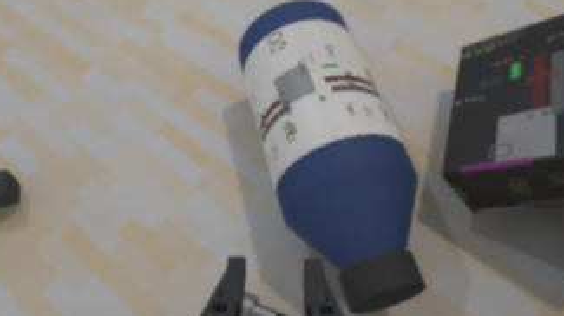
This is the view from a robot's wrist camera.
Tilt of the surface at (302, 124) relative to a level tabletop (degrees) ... 28°
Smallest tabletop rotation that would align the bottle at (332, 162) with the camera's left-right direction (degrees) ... 76°
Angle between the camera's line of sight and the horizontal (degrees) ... 58°
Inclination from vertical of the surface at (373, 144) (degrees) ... 71°
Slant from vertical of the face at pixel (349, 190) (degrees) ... 57°
